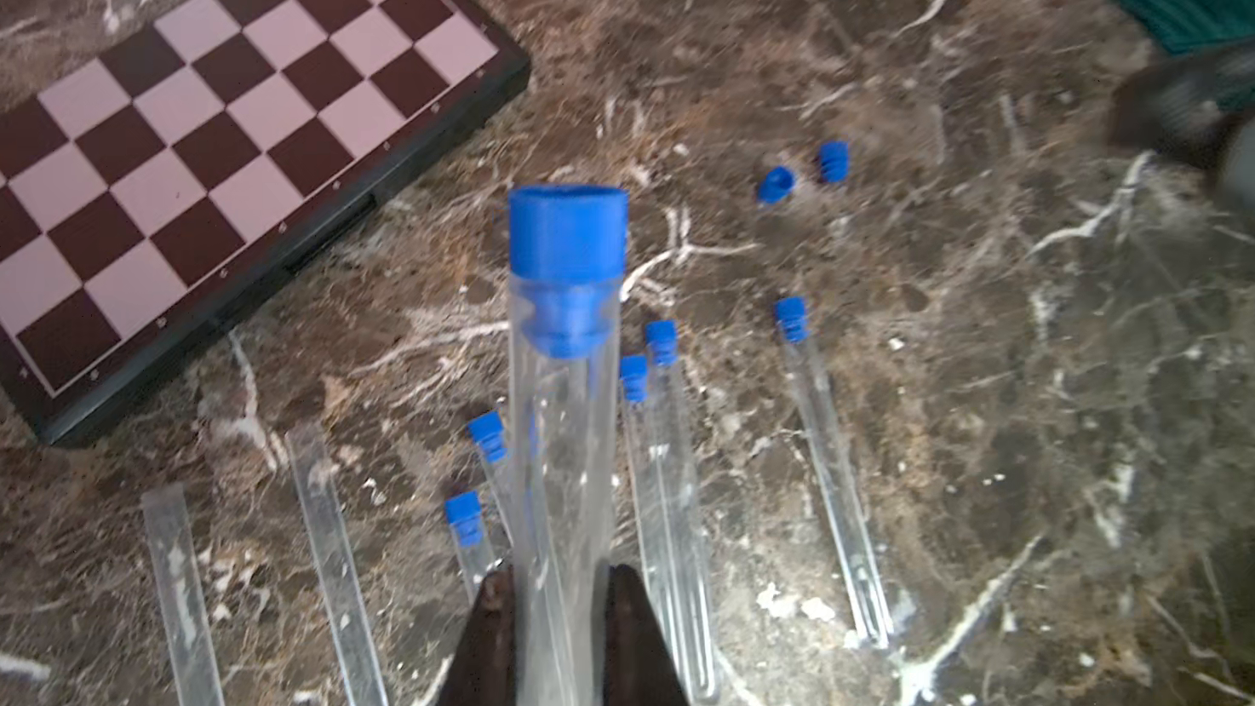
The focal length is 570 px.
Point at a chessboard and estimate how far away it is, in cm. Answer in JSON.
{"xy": [203, 145], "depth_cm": 28.3}
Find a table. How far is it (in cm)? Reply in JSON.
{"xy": [1027, 435], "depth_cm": 30.9}
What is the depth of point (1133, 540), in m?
0.297
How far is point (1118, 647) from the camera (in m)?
0.280
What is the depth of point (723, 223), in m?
0.332
